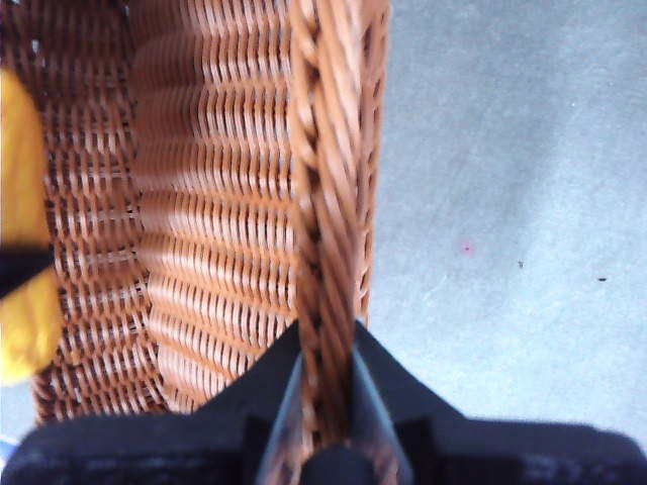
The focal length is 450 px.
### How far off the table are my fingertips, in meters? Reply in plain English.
To bring its tips level with the table, the hand must descend 0.202 m.

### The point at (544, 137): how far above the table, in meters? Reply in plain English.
The point at (544, 137) is 0.000 m above the table.

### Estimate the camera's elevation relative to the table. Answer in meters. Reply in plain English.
The lens's height over the table is 0.331 m.

